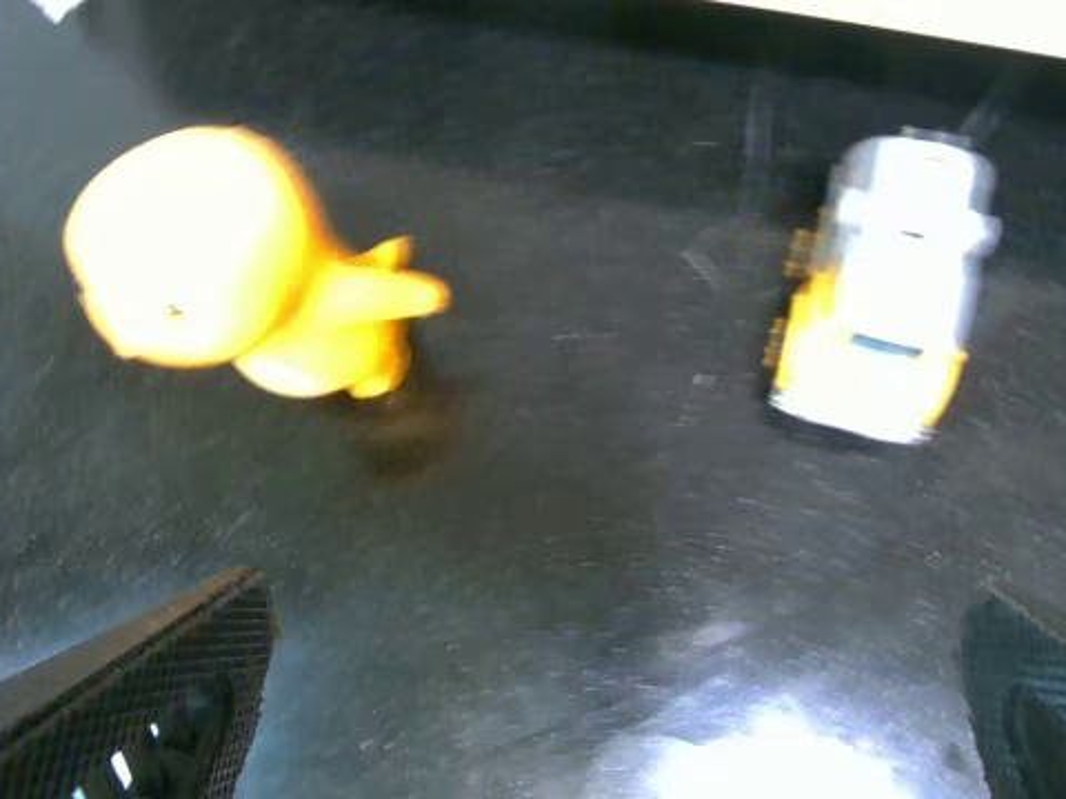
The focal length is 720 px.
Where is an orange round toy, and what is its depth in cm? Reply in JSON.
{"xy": [223, 280], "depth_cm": 20.6}
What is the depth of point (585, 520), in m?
0.30
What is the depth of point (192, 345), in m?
0.21
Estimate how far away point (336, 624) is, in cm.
28.8
